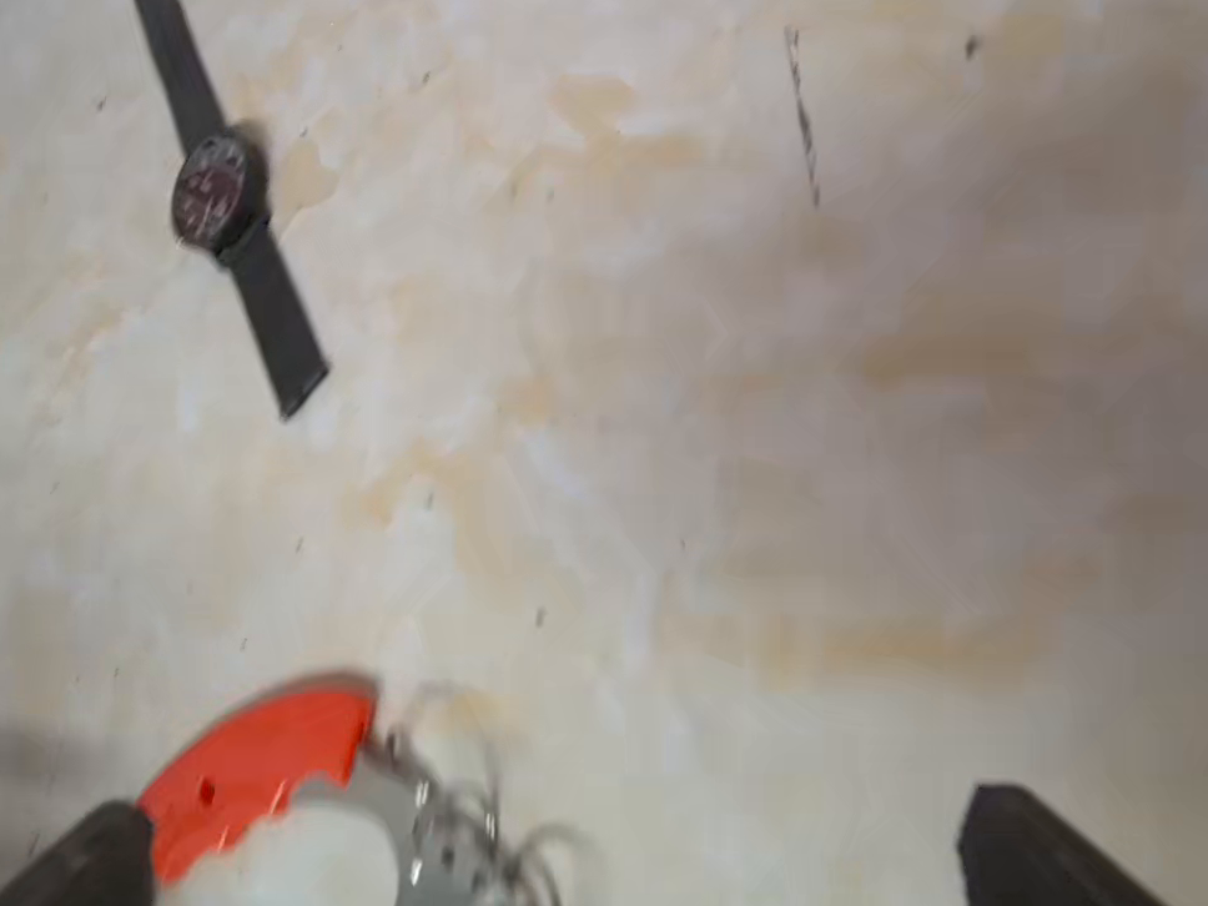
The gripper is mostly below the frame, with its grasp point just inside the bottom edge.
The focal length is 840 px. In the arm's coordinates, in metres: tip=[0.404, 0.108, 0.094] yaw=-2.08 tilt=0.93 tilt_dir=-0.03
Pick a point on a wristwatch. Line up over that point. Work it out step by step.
Wristwatch: at (224, 177)
Going straight down, the gripper lands at: (781, 801)
Gap right in the picture ≈ -0.175 m
Gap up in the picture ≈ 0.176 m
Picture right, in the arm's axes = (cos(yaw), sin(yaw)) = (cos(-2.08), sin(-2.08)) = (-0.487, -0.873)
Picture up, in the arm's axes = (-sin(yaw), cos(yaw)) = (0.873, -0.487)
Move = gap right × picture right + gap up × picture up = -0.175 × (-0.487, -0.873) + 0.176 × (0.873, -0.487) = (0.239, 0.067) m
Target = tip + move = (0.404, 0.108) + (0.239, 0.067) = (0.643, 0.175) m
Distance to move = √(0.239² + 0.067²) = 0.248 m
Lined up before moving (within 0.02 m)? 0.248 ≥ 0.02, so no
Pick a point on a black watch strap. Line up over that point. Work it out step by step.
Black watch strap: at (273, 307)
Going straight down, the gripper lands at: (781, 801)
Gap right in the picture ≈ -0.154 m
Gap up in the picture ≈ 0.130 m
Picture right, in the arm's axes = (cos(yaw), sin(yaw)) = (cos(-2.08), sin(-2.08)) = (-0.487, -0.873)
Picture up, in the arm's axes = (-sin(yaw), cos(yaw)) = (0.873, -0.487)
Move = gap right × picture right + gap up × picture up = -0.154 × (-0.487, -0.873) + 0.130 × (0.873, -0.487) = (0.188, 0.071) m
Target = tip + move = (0.404, 0.108) + (0.188, 0.071) = (0.592, 0.179) m
Distance to move = √(0.188² + 0.071²) = 0.201 m
Lined up before moving (within 0.02 m)? 0.201 ≥ 0.02, so no
